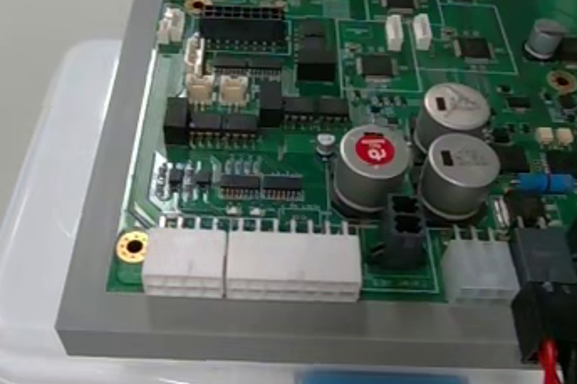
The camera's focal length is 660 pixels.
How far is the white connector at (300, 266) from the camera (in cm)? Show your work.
Real size ≈ 3.1 cm
Edge pixels: (227, 266), (359, 266)
Size in pixels = 359 − 227 = 132 px
Depth = focal length × real size / size in pixels = 660 × 3.1 / 132 = 15.5 cm
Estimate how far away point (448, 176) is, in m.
0.16
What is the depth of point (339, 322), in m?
0.15
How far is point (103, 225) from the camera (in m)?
0.17
